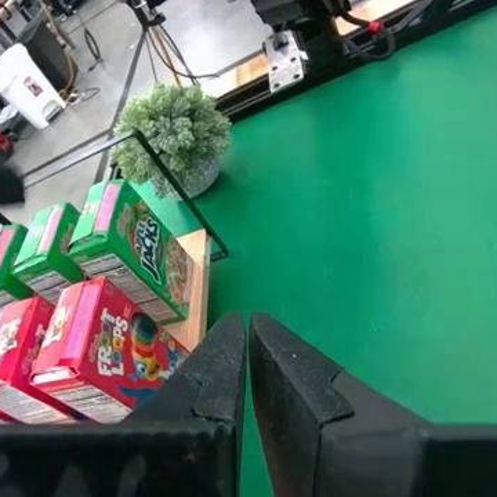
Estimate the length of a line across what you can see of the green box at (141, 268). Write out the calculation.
True size ≈ 13.2 cm
Edge pixels: (86, 204), (184, 318)
Size in pixels = √((184 − 86)² + (318 − 204)²) = 150 px
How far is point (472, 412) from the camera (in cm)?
29.0
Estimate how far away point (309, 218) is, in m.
0.47
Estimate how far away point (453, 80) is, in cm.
49.1
